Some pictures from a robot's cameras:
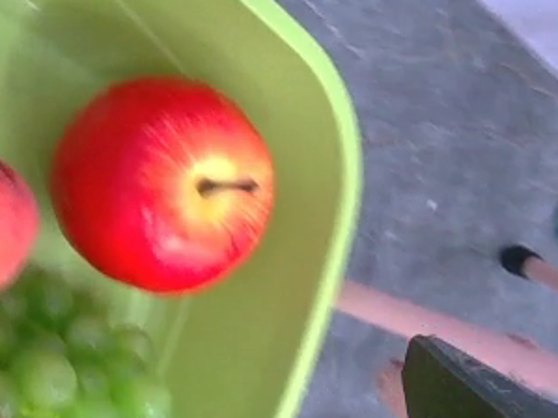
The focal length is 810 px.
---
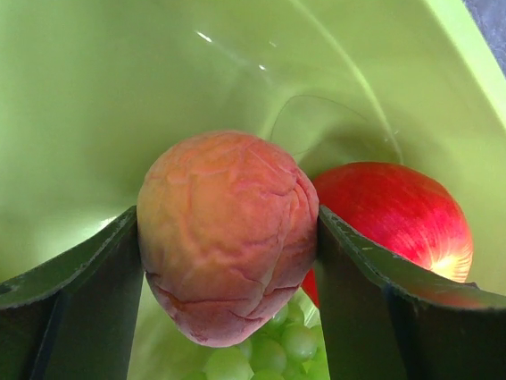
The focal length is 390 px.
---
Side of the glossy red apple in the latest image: right.
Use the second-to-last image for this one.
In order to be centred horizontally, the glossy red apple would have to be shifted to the right.
